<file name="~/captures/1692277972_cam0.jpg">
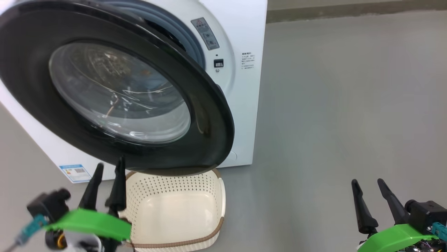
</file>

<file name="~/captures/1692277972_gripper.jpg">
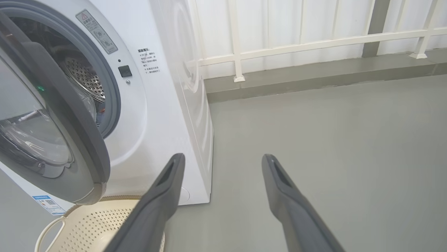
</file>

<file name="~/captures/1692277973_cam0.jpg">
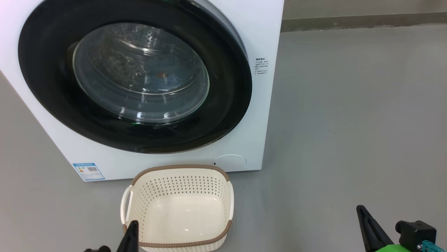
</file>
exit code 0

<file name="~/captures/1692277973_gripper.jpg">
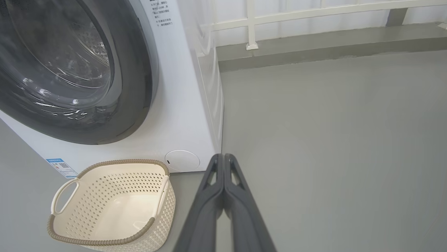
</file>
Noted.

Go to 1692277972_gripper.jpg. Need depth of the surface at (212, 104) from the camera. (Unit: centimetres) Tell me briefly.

Close to 112.1 centimetres.

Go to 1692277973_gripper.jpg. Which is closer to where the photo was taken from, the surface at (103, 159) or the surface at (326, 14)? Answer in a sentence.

Pretty sure it's the surface at (103, 159).

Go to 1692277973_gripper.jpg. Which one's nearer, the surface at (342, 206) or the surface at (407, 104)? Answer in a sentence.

The surface at (342, 206) is closer.

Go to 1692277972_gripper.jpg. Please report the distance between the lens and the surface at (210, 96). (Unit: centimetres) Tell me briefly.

Looks like 109.8 centimetres.

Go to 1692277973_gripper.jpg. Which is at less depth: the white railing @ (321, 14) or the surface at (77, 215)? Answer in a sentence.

It's the surface at (77, 215).

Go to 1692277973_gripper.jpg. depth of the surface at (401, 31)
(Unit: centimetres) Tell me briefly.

Somewhere near 101.7 centimetres.

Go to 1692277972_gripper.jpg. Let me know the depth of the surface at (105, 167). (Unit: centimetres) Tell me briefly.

Roughly 29.2 centimetres from the viewpoint.

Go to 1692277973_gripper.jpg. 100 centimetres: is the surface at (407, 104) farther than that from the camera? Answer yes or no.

No

